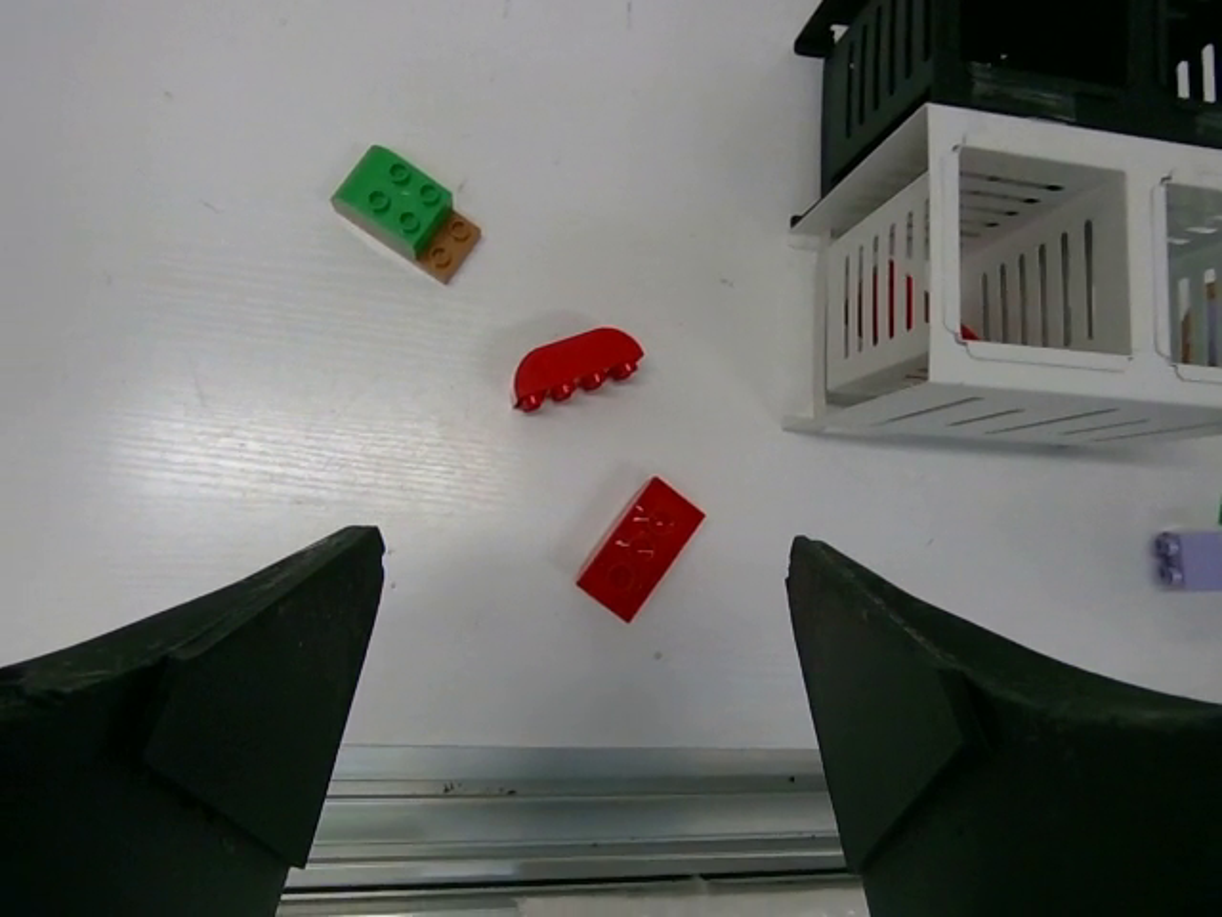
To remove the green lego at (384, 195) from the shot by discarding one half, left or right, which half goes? left
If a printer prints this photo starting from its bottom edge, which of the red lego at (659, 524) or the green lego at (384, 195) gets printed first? the red lego
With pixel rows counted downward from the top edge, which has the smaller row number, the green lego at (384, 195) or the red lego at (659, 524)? the green lego
